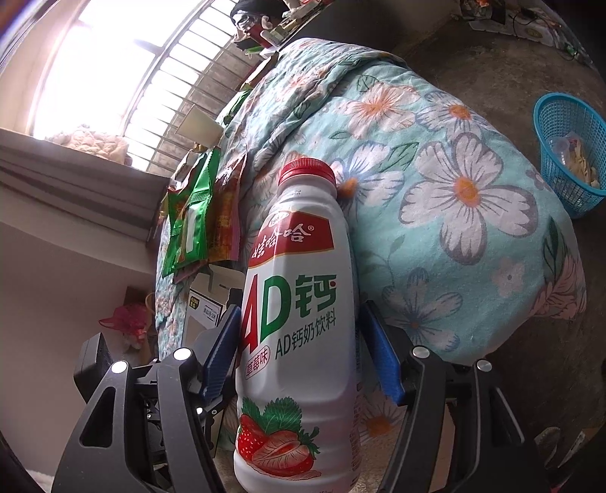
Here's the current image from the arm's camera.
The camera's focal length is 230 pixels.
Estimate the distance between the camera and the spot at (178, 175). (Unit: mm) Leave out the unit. 506
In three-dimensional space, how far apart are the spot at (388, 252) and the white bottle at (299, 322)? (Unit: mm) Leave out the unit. 60
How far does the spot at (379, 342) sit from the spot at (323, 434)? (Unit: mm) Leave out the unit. 44
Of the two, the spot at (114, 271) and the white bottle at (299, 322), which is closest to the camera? white bottle at (299, 322)
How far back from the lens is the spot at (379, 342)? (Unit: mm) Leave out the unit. 87
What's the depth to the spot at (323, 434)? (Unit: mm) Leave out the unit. 68
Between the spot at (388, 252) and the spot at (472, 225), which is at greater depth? spot at (388, 252)
